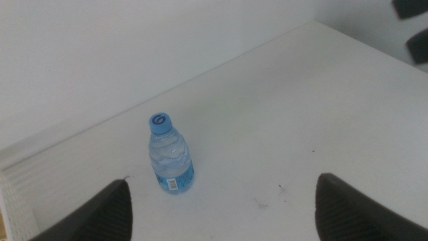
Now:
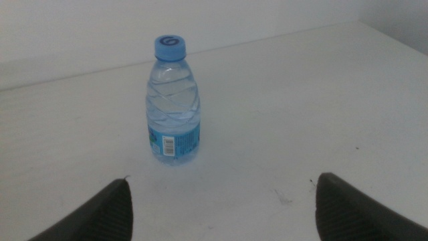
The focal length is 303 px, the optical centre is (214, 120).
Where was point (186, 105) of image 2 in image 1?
[179, 156]
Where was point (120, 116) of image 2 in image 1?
[130, 157]
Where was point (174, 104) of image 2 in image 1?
[171, 158]
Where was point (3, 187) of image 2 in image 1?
hidden
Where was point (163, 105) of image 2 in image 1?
[163, 161]
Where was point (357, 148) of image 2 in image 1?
[313, 151]
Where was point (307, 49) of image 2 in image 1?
[271, 61]
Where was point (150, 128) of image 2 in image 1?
[156, 174]
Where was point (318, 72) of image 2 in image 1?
[281, 84]
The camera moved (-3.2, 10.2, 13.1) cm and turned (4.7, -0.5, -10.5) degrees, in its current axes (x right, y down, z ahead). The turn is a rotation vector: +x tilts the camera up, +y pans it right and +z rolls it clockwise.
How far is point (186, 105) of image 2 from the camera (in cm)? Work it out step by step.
Match in image 1: (179, 156)
Lens distortion: small
Without the rotation = (179, 156) rotated by (-4.7, 0.5, 10.5) degrees = (173, 174)
Parallax in y = 174 - 105 = 69 px
Pixels from centre = 174 - 120 = 54 px
Depth = (focal length × move down - pixels from centre × move ahead) / parallax = (303 × 10.2 - 54 × 13.1) / 69 = (3090.6 - 707.4) / 69 = 2383.2 / 69 = 34.5 cm
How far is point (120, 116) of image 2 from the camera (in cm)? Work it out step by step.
Match in image 1: (130, 157)
Lens distortion: small
Without the rotation = (130, 157) rotated by (-4.7, 0.5, 10.5) degrees = (124, 166)
Parallax in y = 166 - 116 = 50 px
Pixels from centre = 166 - 120 = 46 px
Depth = (focal length × move down - pixels from centre × move ahead) / parallax = (303 × 10.2 - 46 × 13.1) / 50 = (3090.6 - 602.6) / 50 = 2488 / 50 = 49.8 cm
